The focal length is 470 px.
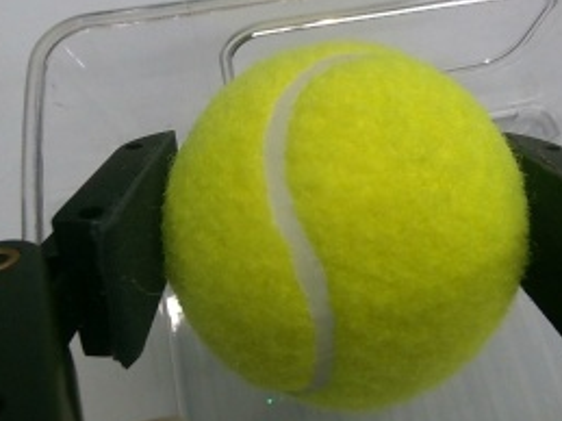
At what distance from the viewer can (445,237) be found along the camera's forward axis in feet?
0.24

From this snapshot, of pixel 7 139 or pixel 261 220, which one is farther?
pixel 7 139

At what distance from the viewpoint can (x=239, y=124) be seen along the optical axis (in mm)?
80

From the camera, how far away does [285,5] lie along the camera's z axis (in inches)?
4.10

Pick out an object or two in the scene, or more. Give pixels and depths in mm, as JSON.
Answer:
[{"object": "yellow-green tennis ball", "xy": [346, 228], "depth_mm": 71}]

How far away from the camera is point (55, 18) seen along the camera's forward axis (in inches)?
7.76

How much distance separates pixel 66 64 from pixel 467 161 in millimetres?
84

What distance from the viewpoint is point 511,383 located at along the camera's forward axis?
139 millimetres

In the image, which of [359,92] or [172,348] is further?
[172,348]

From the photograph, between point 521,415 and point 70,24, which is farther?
point 521,415

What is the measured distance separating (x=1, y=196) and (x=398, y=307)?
15.4 centimetres

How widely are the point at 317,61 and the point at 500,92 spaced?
122 mm

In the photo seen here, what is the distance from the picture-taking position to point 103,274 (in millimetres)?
77

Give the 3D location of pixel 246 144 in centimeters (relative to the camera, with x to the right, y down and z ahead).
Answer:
(-0.6, -1.1, 7.8)

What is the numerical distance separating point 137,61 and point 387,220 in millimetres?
77

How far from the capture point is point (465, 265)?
0.07 meters

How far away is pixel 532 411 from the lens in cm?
13.7

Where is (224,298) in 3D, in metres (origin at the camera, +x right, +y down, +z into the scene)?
(-0.009, 0.015, 0.080)
